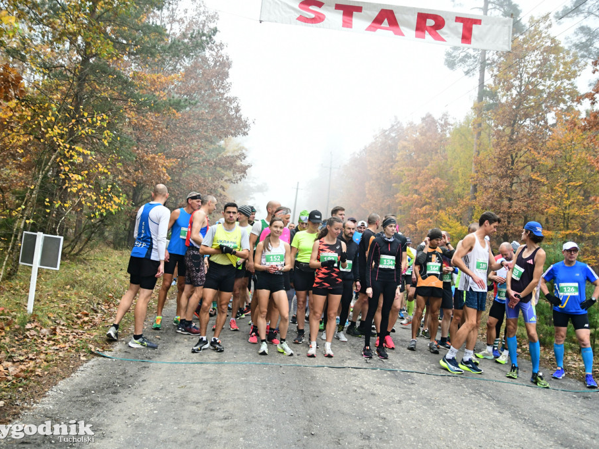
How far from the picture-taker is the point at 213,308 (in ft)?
30.8

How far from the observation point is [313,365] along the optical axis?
611 centimetres

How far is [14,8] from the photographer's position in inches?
264

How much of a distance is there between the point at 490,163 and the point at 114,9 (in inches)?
728

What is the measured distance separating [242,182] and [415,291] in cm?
6009

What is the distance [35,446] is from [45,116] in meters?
7.64

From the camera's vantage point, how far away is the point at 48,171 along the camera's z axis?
405 inches

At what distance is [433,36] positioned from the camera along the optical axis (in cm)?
762

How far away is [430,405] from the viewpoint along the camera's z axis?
494cm

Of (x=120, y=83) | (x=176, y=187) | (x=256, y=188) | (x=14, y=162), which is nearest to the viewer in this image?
(x=14, y=162)

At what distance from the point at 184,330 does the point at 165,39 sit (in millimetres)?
12613

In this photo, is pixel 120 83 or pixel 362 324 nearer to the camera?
pixel 362 324

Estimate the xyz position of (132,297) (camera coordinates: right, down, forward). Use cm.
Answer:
(-237, 104, 617)

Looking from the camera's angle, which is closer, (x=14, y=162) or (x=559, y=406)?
(x=559, y=406)

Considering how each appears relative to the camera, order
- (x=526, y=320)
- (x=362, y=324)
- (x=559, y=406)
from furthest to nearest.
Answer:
(x=362, y=324), (x=526, y=320), (x=559, y=406)

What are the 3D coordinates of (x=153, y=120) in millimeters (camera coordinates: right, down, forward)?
(-5670, -4075, 16832)

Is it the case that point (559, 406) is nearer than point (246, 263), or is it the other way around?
point (559, 406)

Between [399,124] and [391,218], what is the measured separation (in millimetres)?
41177

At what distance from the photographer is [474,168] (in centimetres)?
2348

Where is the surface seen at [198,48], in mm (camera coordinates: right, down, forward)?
(-4390, -7697, 18777)

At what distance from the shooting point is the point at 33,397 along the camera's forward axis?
4.34 meters

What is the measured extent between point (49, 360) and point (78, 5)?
682cm

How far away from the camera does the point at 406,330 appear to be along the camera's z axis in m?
10.0
